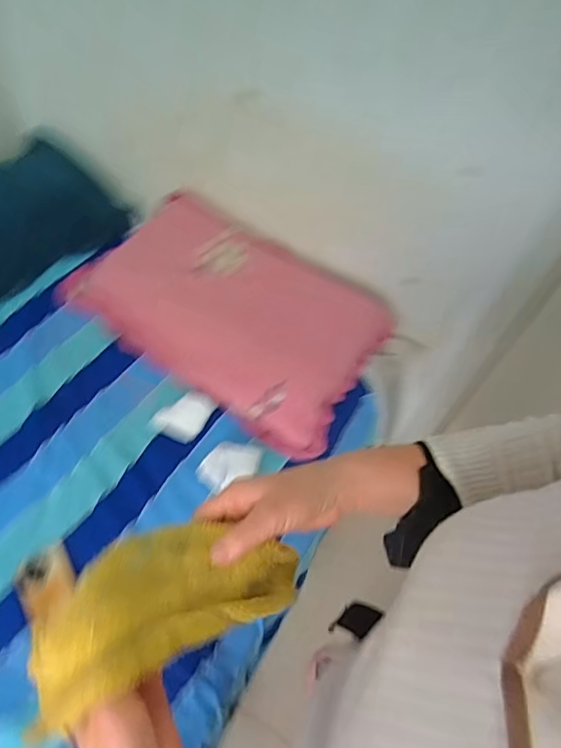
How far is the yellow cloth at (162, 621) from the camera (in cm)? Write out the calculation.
Edge pixels: (25, 735), (296, 575)
True size ≈ 24.9 cm
Size in pixels = √((296 - 25)² + (735 - 575)²) = 315 px
Focal length ≈ 510 px
Distance = focal length · true size / size in pixels = 510 · 24.9 / 315 = 40.3 cm
